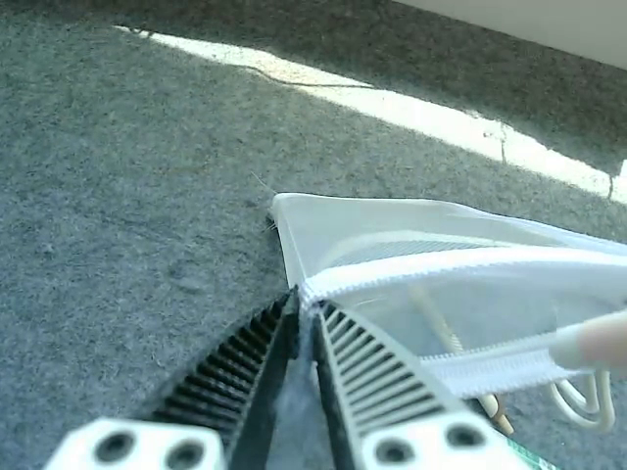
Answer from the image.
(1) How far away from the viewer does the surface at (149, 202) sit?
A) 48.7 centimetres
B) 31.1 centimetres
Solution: B)
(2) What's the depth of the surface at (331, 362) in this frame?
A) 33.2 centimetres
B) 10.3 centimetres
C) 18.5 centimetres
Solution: B)
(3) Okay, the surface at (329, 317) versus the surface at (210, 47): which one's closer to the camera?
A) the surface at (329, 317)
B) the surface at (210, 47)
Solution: A)
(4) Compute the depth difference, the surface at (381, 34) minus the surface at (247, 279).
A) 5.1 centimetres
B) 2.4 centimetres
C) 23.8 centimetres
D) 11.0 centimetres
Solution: D)
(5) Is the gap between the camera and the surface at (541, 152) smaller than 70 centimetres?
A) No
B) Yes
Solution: B)
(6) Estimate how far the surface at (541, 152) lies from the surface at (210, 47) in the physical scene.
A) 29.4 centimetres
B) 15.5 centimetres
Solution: A)
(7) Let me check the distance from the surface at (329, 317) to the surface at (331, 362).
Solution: 2.1 centimetres
